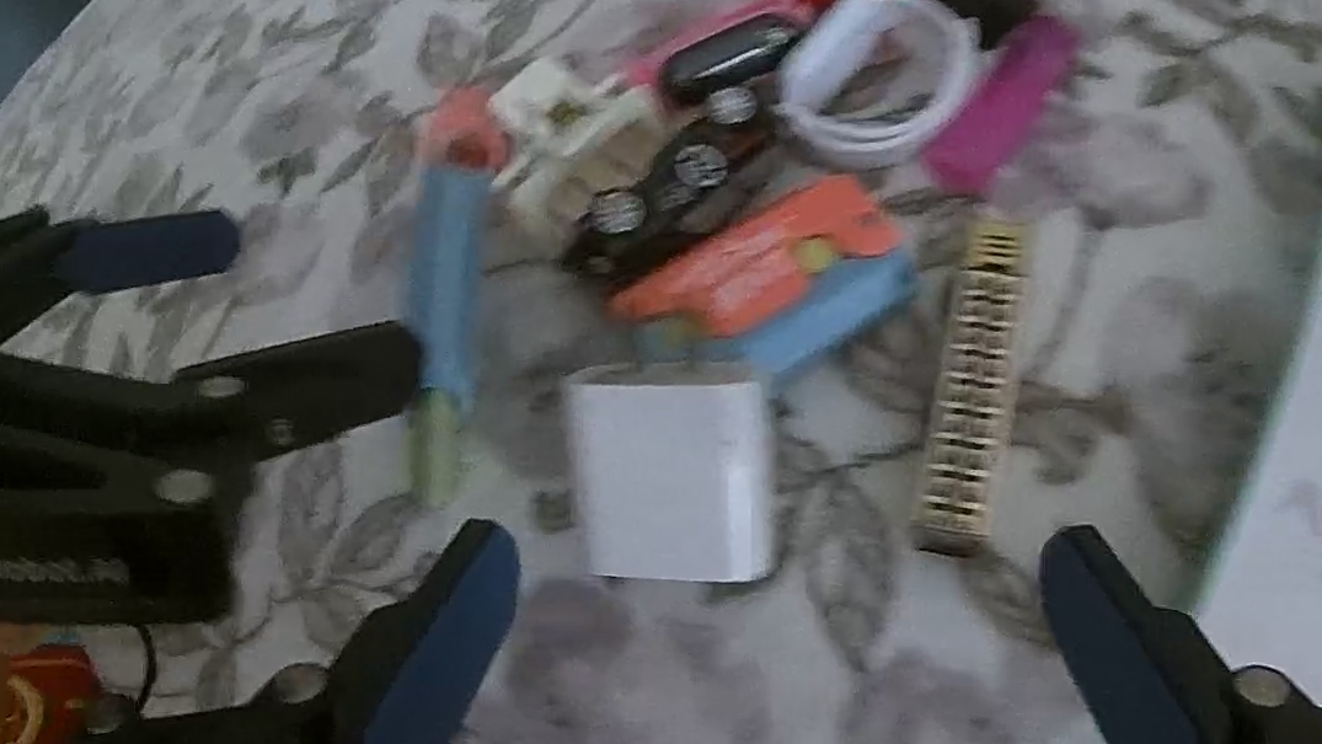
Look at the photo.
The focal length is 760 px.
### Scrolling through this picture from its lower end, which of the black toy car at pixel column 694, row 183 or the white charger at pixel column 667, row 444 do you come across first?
The white charger.

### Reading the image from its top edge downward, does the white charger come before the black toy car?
No.

